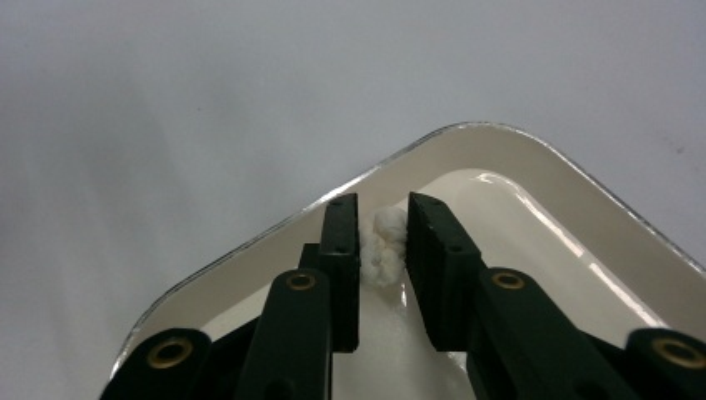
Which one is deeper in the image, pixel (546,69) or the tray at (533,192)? Pixel (546,69) is the more distant one.
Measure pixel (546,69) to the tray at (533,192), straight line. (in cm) About 6.8 cm.
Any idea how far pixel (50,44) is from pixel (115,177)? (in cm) Estimated: 11.2 cm.
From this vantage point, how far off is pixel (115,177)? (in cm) Roughly 14.9 cm from the viewpoint.
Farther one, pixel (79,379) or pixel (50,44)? Pixel (50,44), it's more distant.
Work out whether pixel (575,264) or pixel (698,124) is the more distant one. Pixel (698,124) is the farther one.
